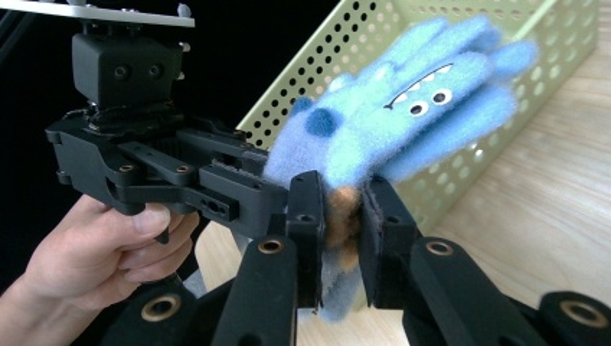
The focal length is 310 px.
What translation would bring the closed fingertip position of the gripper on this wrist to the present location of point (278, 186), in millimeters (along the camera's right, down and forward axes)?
(-20, -3, 17)

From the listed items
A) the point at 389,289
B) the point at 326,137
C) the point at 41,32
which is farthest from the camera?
the point at 41,32

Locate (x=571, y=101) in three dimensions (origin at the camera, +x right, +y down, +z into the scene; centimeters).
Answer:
(18.5, -5.0, 21.5)

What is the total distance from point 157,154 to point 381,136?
0.11 metres

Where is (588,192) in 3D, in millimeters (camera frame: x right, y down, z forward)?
(170, 11, 185)

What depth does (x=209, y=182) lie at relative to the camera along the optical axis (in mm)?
133

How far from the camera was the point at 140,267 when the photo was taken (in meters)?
0.19

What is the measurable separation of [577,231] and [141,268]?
258mm

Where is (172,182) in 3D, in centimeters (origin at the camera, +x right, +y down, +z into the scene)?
(-5.6, 0.4, 13.3)

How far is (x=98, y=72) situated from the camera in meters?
0.16

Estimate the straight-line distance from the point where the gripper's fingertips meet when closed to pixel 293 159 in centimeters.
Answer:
2.4

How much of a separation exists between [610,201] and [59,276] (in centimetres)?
30.9

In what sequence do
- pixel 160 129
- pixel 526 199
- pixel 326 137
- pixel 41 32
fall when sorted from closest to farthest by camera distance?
pixel 326 137 < pixel 160 129 < pixel 526 199 < pixel 41 32

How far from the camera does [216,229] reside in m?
0.43

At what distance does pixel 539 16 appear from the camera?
169 mm

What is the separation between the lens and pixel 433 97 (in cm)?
8.7

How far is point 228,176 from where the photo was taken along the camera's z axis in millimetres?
131

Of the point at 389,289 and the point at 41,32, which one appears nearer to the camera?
the point at 389,289

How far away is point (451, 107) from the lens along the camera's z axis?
86 mm

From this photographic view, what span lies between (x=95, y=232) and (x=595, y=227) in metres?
0.27

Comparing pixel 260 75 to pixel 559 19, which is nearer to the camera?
pixel 559 19

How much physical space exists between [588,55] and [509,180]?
0.11 m

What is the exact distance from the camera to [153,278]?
196 millimetres

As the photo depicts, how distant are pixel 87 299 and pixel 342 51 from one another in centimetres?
31.5

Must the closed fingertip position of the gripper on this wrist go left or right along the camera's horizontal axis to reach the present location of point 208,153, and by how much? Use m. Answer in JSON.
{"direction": "left", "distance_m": 0.065}

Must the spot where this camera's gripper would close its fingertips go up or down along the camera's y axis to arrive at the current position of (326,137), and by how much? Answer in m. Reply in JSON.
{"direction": "up", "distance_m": 0.021}

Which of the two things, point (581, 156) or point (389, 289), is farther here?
point (581, 156)
